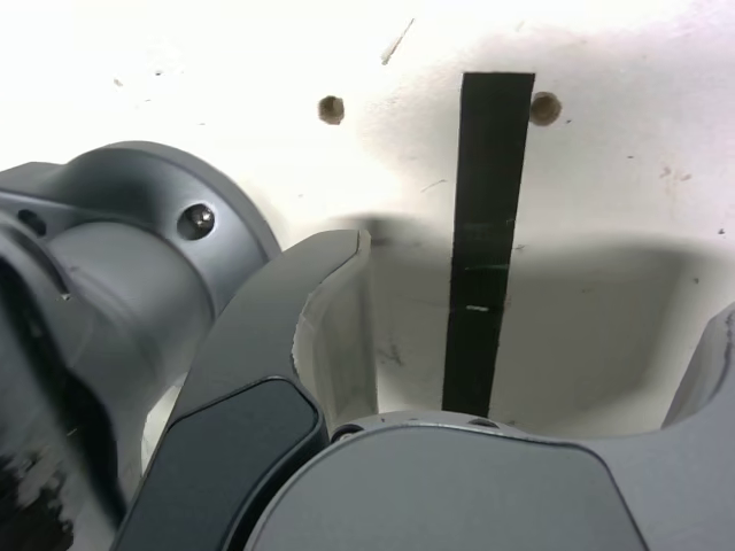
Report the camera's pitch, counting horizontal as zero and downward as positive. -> 57°
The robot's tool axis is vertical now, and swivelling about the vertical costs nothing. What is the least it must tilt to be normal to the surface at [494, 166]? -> 0°
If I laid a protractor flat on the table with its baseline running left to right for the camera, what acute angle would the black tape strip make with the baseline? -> 88°
